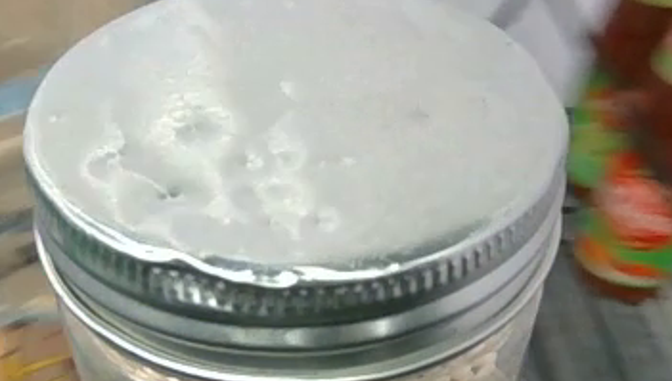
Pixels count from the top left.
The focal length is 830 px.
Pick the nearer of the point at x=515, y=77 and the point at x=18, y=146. the point at x=515, y=77
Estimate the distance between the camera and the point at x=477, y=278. 0.077 meters
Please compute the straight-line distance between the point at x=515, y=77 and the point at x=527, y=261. 0.022 meters
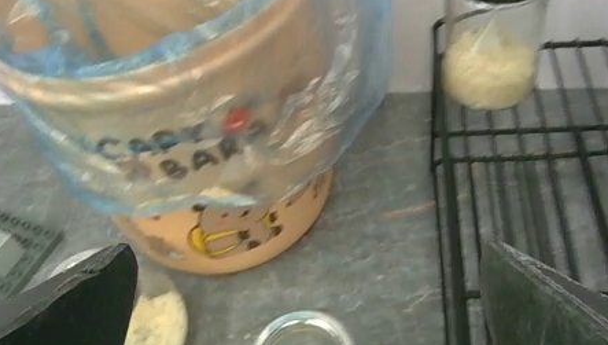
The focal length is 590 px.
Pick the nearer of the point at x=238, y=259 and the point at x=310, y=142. the point at x=310, y=142
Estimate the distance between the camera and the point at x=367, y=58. 0.379 meters
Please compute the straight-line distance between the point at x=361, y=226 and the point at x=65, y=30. 0.298 meters
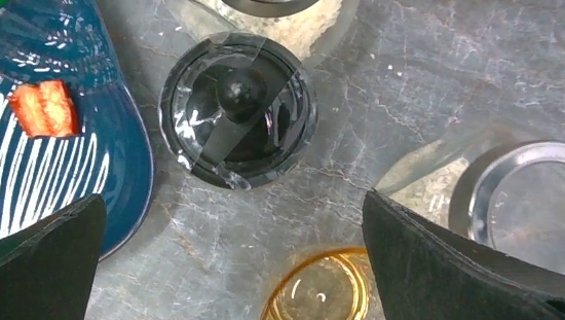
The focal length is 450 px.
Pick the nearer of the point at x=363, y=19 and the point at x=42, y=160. the point at x=42, y=160
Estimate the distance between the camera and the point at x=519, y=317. 0.072 meters
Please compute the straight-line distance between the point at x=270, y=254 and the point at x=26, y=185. 0.154 meters
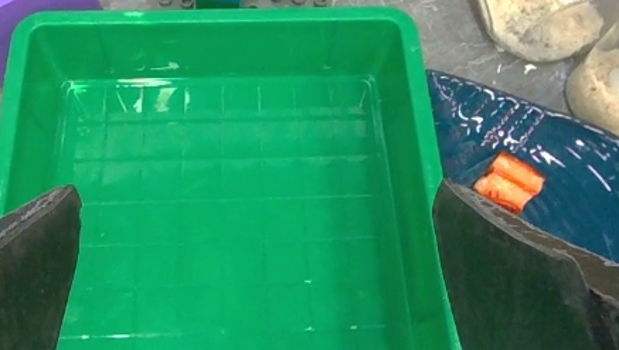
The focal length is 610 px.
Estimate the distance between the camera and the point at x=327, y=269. 0.375 meters
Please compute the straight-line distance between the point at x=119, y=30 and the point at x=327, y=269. 0.194 meters
